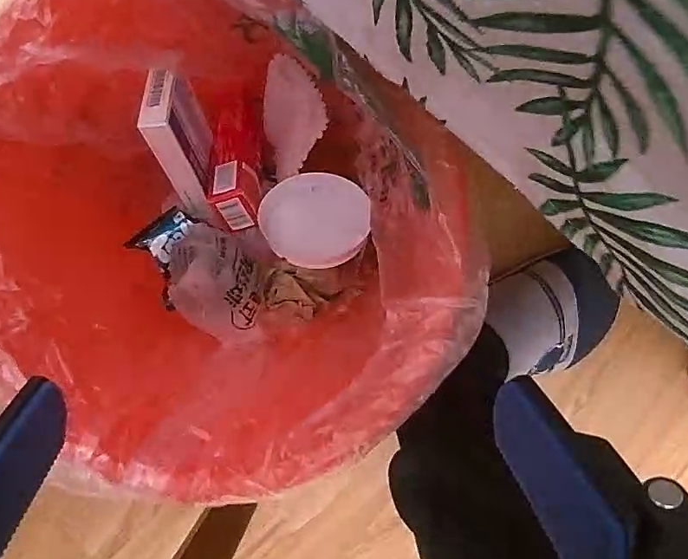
| point <273, 52> depth (centimetres) | 34.8 |
| point <532, 276> depth (centimetres) | 45.9 |
| point <287, 297> depth (centimetres) | 41.3 |
| point <502, 113> depth (centimetres) | 14.4 |
| point <593, 227> depth (centimetres) | 15.5 |
| point <602, 74> depth (centimetres) | 9.3 |
| direct distance point <502, 113>–point <593, 227> (centimetres) | 4.6 |
